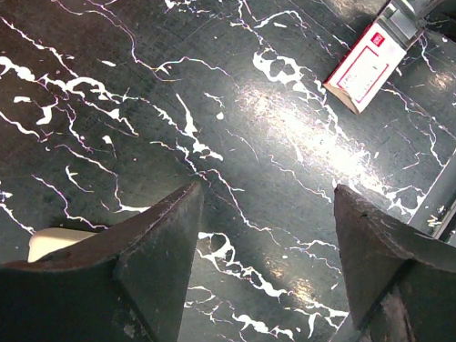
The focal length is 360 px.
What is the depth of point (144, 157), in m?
0.284
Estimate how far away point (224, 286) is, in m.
0.300
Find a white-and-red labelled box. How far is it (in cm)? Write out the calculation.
Pixel: (375, 56)
Opposite edges: (341, 99), (391, 37)
Size in the image = √((391 − 341)² + (99 − 37)²) = 80 px
Actual size ≈ 7.0 cm
Depth = focal length × actual size ÷ size in the image = 360 × 7.0 ÷ 80 = 31.5 cm
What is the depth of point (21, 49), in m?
0.265
